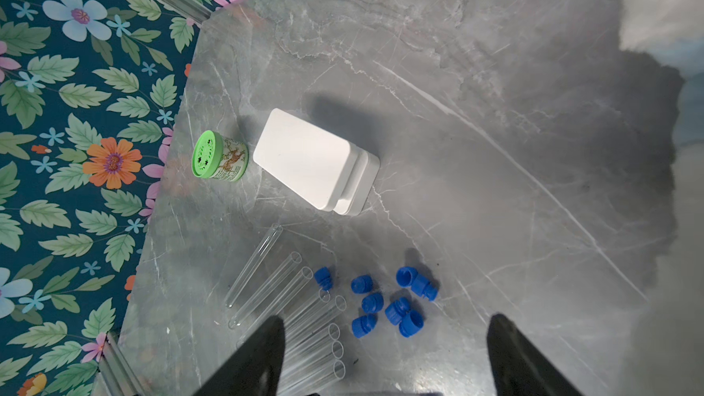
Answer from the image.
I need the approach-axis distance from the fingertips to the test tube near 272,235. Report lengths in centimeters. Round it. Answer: 22
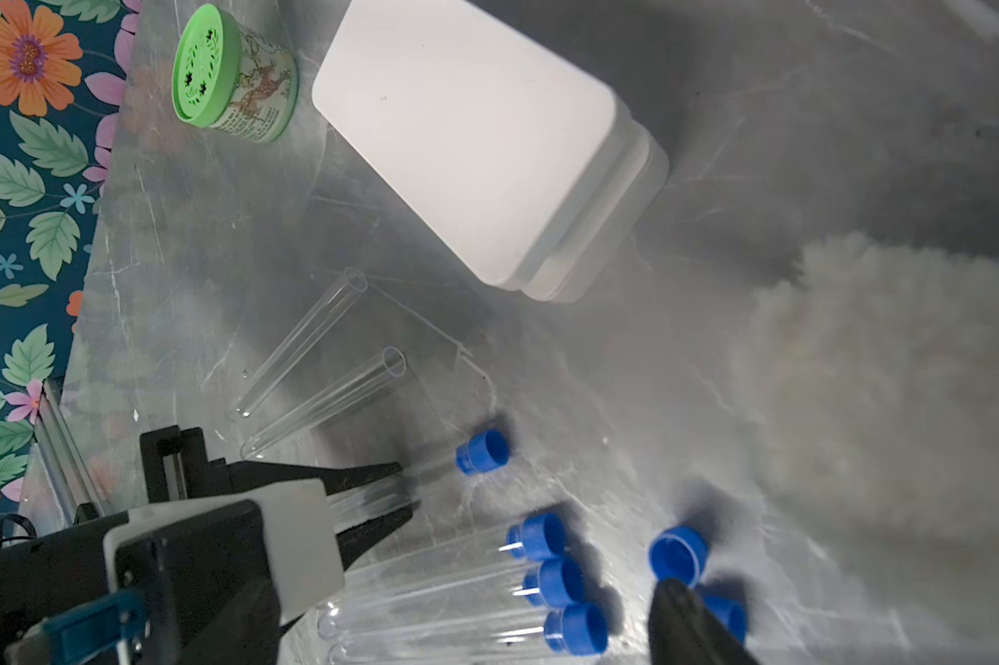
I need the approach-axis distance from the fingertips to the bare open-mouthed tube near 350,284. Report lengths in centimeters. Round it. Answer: 20
